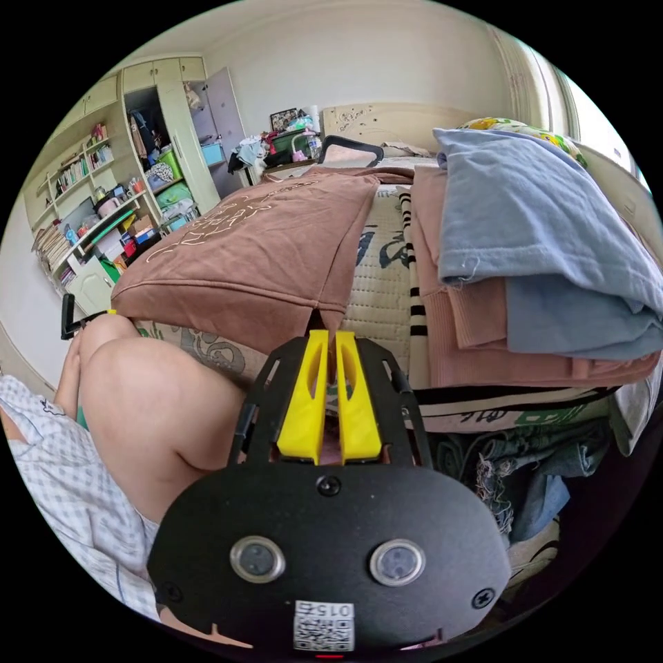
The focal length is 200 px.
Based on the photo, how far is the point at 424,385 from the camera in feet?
0.511

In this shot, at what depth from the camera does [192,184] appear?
160.8 cm

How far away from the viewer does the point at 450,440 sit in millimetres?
315

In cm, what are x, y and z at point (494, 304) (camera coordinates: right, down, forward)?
(12.8, -2.4, 11.9)

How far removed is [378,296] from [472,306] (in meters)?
0.086

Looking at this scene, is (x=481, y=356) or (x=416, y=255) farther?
(x=416, y=255)

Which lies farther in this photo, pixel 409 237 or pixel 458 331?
pixel 409 237

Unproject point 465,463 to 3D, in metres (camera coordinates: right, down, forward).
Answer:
(0.240, 0.227, 0.250)

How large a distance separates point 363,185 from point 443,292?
39.0 centimetres

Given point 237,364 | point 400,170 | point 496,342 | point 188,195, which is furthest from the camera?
point 188,195

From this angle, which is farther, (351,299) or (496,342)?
(351,299)

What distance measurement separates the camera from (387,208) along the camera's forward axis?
0.292 metres

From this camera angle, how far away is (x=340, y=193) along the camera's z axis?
332mm

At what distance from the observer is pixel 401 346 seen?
16.9 centimetres

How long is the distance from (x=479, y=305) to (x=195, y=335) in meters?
0.359

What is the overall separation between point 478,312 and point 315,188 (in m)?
0.439

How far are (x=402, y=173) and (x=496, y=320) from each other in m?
0.509

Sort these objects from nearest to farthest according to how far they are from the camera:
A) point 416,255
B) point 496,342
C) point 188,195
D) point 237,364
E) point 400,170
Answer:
point 496,342
point 416,255
point 237,364
point 400,170
point 188,195

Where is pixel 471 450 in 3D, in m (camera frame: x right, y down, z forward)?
(0.244, 0.199, 0.249)

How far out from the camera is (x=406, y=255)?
19.5 cm

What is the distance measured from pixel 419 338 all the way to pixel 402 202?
23.9 cm

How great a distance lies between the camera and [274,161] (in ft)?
5.198

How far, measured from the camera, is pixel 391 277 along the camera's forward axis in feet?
0.616
